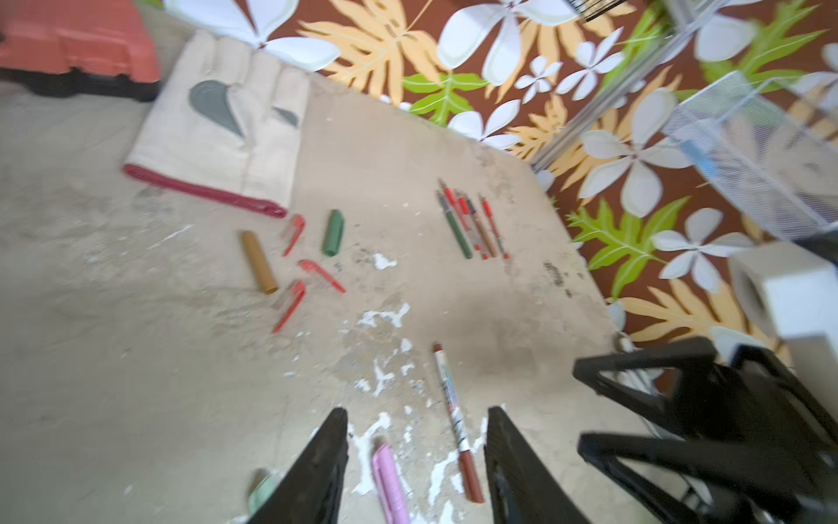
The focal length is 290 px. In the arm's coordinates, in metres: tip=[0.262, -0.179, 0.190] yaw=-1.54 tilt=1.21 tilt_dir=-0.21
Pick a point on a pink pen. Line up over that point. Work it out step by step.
Pink pen: pixel (387, 480)
Where the gripper would land: (285, 472)
Gap right in the picture ≈ 0.081 m
Gap up in the picture ≈ -0.003 m
Picture right, in the arm's axes = (cos(yaw), sin(yaw)) = (cos(-1.54), sin(-1.54)) = (0.031, -1.000)
Picture up, in the arm's axes = (-sin(yaw), cos(yaw)) = (1.000, 0.031)
Move = gap right · picture right + gap up · picture up = 0.081 · (0.031, -1.000) + (-0.003) · (1.000, 0.031) = (0.000, -0.081) m
Goal = tip + move = (0.262, -0.179) + (0.000, -0.081) = (0.262, -0.260) m
Distance to move = √(0.000² + (-0.081)²) = 0.081 m
Lined up already (within 0.02 m)? 0.081 ≥ 0.02, so no
